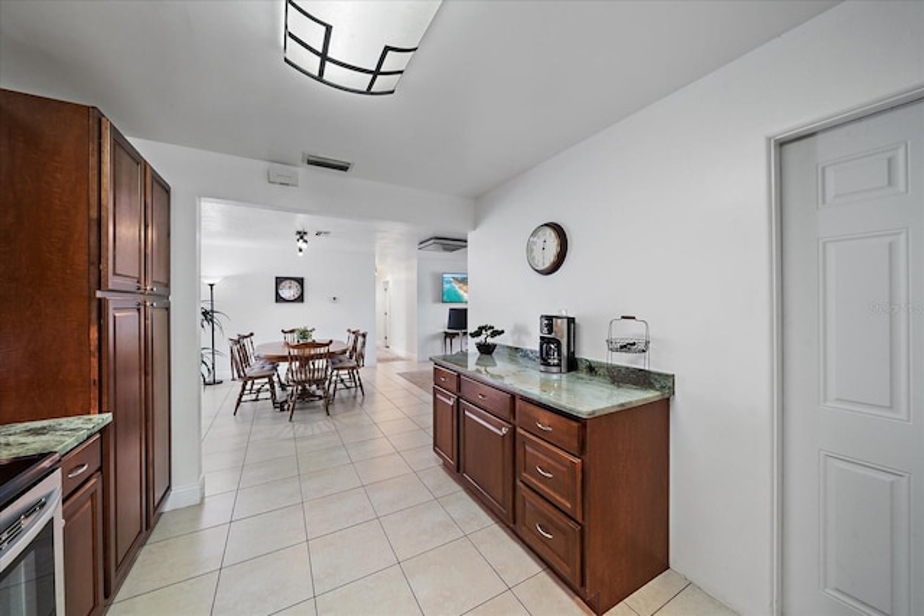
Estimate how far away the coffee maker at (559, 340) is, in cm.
228.6
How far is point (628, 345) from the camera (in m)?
1.86
